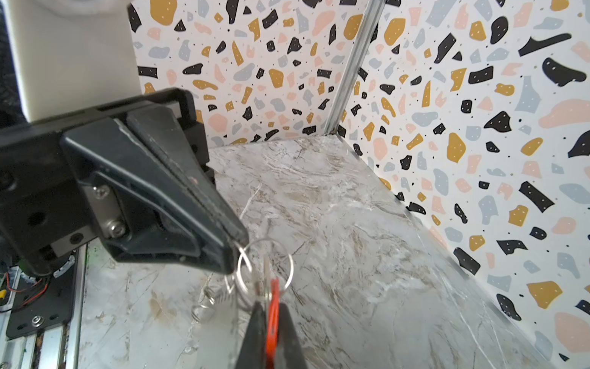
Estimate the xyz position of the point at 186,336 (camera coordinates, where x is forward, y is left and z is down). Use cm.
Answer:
(37.7, 16.5, 21.2)

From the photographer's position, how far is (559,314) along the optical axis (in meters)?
0.521

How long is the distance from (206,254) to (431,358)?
20.16 inches

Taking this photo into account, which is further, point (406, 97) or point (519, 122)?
point (406, 97)

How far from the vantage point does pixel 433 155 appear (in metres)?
0.663

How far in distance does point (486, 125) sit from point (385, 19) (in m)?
0.369

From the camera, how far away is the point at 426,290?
555mm

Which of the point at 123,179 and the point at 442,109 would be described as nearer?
the point at 123,179

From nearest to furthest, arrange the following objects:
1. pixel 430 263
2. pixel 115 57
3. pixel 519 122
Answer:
pixel 115 57, pixel 519 122, pixel 430 263

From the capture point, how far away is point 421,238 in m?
0.658

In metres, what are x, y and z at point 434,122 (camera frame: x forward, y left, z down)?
(0.647, -0.332, -0.142)

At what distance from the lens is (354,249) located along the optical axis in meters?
0.576

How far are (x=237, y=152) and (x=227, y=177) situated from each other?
0.331ft

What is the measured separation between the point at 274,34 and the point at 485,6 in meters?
0.445

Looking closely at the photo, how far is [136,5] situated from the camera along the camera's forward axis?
0.474m

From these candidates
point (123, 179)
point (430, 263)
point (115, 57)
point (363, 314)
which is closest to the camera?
point (123, 179)

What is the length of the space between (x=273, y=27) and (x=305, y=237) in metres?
0.493

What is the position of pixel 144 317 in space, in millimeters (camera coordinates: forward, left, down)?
(377, 230, 189)

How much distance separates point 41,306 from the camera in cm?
34.2

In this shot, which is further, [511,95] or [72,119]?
[511,95]

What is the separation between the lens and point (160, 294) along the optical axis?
40.5cm

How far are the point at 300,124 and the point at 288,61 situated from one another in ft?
0.715

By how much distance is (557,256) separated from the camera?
511mm
